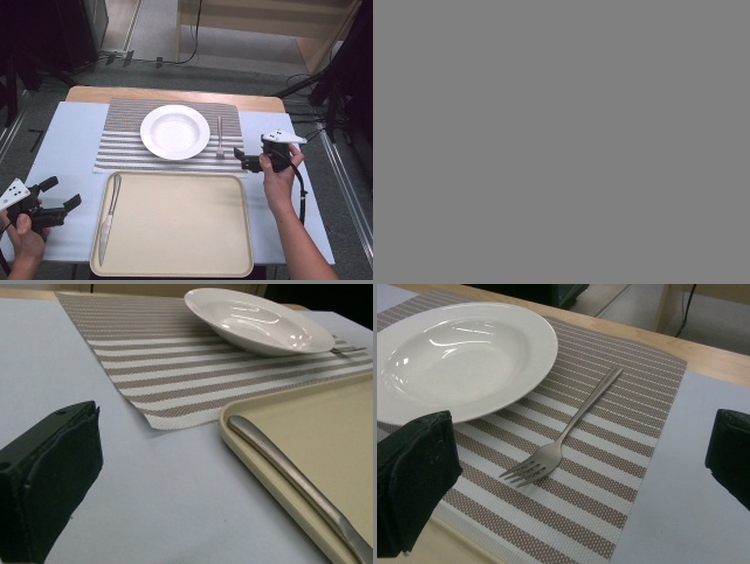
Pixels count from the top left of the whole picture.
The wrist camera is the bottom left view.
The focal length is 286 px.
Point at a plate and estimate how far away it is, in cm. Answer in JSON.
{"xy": [260, 321], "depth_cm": 45.8}
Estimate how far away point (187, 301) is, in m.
0.365
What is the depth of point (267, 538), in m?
0.160
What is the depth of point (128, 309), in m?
0.395
